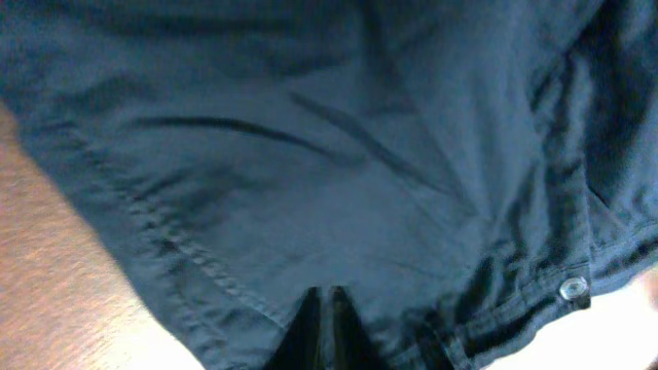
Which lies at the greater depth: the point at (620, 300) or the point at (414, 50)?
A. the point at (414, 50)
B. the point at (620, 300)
B. the point at (620, 300)

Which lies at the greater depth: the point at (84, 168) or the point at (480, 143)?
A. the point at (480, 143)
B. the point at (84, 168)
A. the point at (480, 143)

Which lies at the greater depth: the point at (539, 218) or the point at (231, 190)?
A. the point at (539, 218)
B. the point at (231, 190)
A. the point at (539, 218)

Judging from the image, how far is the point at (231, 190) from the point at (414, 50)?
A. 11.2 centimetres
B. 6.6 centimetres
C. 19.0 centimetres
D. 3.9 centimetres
A. 11.2 centimetres

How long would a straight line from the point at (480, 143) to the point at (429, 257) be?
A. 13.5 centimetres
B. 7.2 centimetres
B. 7.2 centimetres

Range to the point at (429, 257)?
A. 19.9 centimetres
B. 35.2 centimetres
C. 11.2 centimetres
A. 19.9 centimetres

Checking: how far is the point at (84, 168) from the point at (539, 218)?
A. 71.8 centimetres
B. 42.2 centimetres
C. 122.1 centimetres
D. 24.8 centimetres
D. 24.8 centimetres

